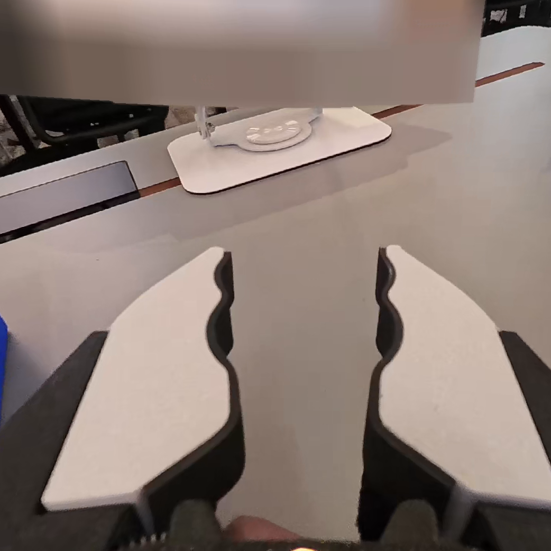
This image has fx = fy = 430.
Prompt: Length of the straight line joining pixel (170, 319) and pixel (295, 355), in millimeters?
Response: 149

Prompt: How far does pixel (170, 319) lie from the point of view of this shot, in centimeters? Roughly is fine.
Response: 10

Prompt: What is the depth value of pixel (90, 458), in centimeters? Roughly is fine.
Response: 7

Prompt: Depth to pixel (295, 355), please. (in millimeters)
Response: 237

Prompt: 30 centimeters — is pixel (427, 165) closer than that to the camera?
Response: No

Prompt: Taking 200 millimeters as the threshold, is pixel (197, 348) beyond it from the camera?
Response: No

